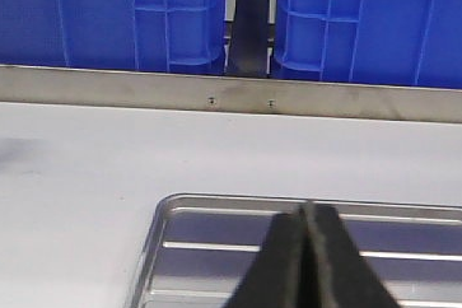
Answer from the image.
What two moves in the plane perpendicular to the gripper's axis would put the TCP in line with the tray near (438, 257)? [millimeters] Move 92 millimeters right and 186 millimeters down.
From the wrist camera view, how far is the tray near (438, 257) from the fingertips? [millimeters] That's about 331 millimeters.
